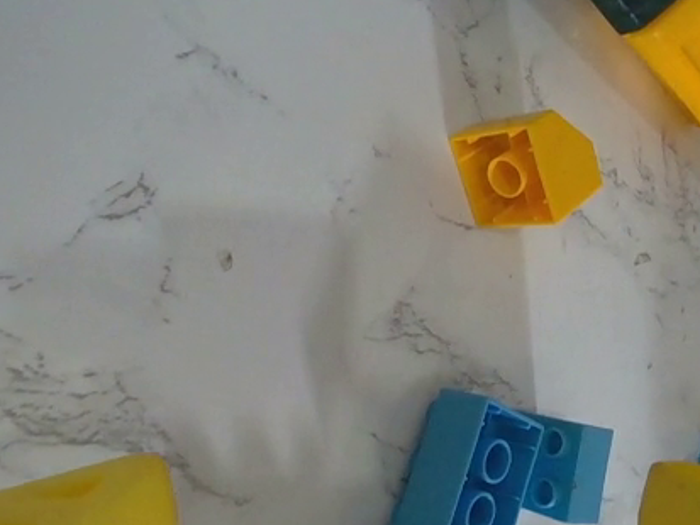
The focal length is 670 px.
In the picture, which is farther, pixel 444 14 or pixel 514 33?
pixel 514 33

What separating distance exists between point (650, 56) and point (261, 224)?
160 millimetres

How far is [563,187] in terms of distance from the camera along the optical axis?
194 millimetres

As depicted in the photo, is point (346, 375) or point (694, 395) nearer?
point (346, 375)

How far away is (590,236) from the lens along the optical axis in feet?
0.852

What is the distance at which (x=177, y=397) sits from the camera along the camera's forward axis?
0.155 metres

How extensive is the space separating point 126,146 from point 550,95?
0.516ft

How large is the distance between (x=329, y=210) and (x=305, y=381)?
4.6 centimetres

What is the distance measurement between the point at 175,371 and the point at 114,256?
0.029 m

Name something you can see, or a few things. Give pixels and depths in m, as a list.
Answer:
- long blue lego (468, 510): 0.185 m

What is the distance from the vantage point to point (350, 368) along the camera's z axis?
186mm

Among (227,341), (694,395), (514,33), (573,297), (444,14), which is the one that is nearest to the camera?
(227,341)

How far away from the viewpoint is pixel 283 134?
172mm

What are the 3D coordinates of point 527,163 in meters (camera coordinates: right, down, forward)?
(0.053, -0.029, 0.194)

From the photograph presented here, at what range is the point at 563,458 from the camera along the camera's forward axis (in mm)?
205

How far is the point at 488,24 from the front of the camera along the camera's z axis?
21.9 cm

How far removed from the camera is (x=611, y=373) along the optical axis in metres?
0.271

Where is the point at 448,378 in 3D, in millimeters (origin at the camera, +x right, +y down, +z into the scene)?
(32, 37, 210)
